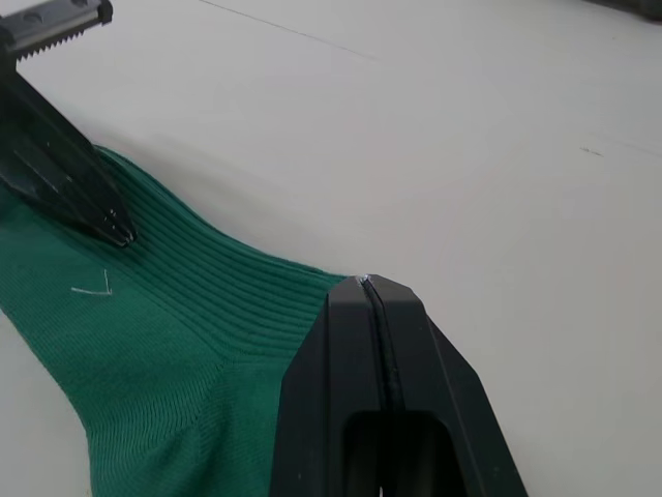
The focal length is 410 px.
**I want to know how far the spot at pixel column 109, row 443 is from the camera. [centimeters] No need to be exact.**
11 centimeters.

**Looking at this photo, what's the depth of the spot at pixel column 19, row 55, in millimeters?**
152 millimeters.

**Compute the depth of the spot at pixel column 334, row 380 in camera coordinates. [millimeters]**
60 millimeters.

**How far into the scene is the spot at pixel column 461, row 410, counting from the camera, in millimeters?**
59 millimeters.

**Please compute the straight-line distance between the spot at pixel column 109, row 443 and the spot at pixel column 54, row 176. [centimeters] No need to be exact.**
11 centimeters.

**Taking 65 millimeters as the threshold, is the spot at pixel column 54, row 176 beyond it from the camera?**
Yes.

